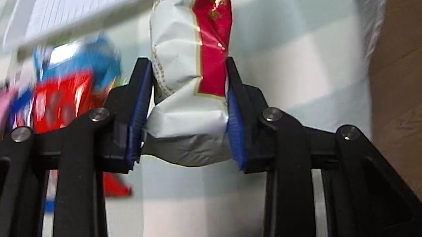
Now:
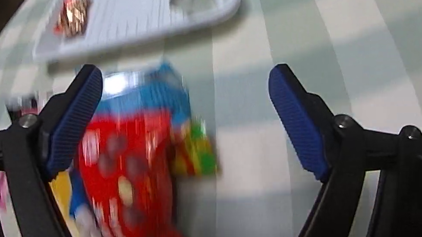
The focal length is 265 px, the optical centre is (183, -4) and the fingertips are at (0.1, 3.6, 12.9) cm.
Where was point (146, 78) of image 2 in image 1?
[83, 47]
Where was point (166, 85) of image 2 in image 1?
[99, 52]
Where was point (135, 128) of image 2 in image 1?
[68, 85]
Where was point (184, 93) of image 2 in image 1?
[115, 58]
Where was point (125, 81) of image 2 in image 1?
[67, 52]
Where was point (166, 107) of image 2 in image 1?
[95, 68]
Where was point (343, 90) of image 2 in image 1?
[243, 49]
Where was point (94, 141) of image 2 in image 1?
[42, 100]
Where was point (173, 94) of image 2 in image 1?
[104, 58]
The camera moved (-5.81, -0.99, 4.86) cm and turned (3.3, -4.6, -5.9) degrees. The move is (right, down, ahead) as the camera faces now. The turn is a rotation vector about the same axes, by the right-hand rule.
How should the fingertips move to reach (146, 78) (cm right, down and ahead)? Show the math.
Match in image 1: (83, 47)
Lens distortion: too large to triangulate
Depth ≈ 20.6 cm
Right of the camera ≈ -3.0 cm
Down from the camera ≈ 6.6 cm
Offset = (right, down, depth) − fingertips = (-3.0, 6.6, 20.6) − (0.1, 3.6, 12.9) = (-3.1, 3.0, 7.7) cm
Is that point where the fingertips would close? no
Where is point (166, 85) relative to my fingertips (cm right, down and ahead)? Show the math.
Match in image 1: (99, 52)
Lens distortion: too large to triangulate
Depth ≈ 20.6 cm
Right of the camera ≈ -1.4 cm
Down from the camera ≈ 7.2 cm
Offset = (right, down, depth) − fingertips = (-1.4, 7.2, 20.6) − (0.1, 3.6, 12.9) = (-1.5, 3.6, 7.7) cm
Is that point where the fingertips would close? no
